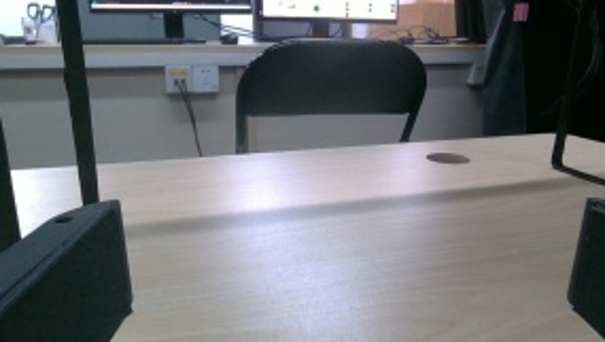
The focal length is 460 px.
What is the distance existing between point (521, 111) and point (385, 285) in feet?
4.70

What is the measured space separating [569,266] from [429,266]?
0.303 ft

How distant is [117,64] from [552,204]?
1340 millimetres

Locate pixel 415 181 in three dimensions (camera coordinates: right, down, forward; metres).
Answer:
(0.116, 0.011, 0.475)

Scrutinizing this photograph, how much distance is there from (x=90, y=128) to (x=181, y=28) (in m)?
1.69

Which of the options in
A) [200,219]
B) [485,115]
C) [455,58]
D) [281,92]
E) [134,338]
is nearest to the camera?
[134,338]

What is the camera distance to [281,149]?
67.50 inches

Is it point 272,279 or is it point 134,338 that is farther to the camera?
point 272,279

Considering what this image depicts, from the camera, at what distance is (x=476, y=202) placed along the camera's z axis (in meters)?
0.42

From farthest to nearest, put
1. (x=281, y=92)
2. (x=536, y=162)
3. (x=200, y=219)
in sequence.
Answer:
(x=281, y=92), (x=536, y=162), (x=200, y=219)

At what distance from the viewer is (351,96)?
1.09 metres

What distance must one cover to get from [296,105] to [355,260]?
0.80 meters

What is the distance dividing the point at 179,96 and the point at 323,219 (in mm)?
1254

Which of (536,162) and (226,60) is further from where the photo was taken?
(226,60)

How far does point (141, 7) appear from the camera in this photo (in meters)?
1.75

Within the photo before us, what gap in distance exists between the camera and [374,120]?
1.80 meters

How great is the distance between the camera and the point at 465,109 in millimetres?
1901

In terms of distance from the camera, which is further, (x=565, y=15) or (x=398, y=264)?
(x=565, y=15)

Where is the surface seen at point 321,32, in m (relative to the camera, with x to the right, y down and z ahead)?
(0.081, -0.586, 1.977)

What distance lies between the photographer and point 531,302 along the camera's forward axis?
255 mm

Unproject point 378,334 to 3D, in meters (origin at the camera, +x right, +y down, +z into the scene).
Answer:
(0.038, 0.082, 0.227)

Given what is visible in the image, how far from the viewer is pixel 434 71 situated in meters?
1.82

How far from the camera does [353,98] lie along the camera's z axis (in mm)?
1097
